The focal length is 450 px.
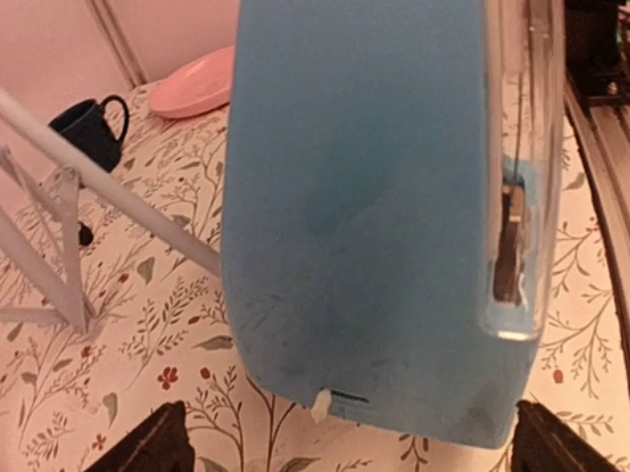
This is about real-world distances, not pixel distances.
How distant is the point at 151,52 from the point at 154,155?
1.248 ft

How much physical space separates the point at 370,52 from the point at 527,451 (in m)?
0.090

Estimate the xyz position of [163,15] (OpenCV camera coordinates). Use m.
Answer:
(-0.284, -0.397, 0.730)

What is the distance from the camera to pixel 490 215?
3.24 inches

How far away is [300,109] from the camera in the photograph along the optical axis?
0.275ft

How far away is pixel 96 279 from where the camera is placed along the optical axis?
1.285 ft

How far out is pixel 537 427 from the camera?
8.1cm

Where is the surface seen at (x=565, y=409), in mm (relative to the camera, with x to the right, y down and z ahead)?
(123, 89, 191)

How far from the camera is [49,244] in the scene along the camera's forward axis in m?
0.471

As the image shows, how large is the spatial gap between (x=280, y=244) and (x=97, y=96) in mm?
807

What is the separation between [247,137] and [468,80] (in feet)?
0.153

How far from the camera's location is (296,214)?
9.9 centimetres

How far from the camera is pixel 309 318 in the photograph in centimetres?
12.0

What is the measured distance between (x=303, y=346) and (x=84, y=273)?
35.4 cm

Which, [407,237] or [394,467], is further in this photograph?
[394,467]

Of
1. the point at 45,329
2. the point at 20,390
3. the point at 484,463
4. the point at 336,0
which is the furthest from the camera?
the point at 45,329

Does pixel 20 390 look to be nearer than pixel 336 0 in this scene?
No

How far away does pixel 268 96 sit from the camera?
0.085 meters

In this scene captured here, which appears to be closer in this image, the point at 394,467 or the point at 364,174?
the point at 364,174

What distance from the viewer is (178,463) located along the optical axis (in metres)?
0.093

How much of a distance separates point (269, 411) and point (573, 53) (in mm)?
429

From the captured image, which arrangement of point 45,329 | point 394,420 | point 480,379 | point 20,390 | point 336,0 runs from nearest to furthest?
point 336,0 < point 480,379 < point 394,420 < point 20,390 < point 45,329

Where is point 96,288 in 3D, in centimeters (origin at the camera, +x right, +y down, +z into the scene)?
(-20.1, 5.0, 38.2)
